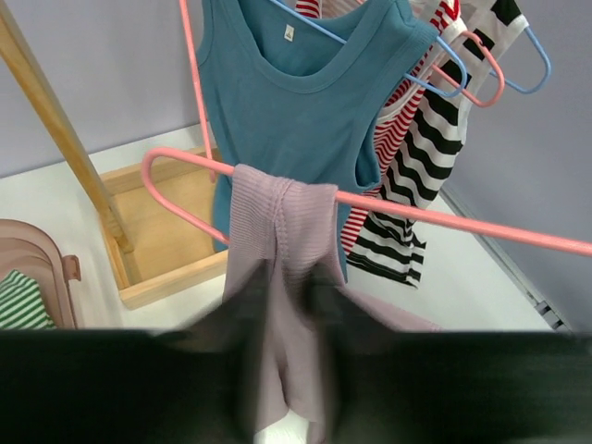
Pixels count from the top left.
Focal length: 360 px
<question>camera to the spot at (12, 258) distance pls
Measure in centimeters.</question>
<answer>approx. 52cm</answer>
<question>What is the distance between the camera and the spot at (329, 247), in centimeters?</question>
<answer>approx. 14cm</answer>
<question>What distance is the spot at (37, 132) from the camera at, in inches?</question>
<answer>approx. 24in</answer>
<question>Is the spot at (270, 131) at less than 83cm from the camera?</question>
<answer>yes</answer>
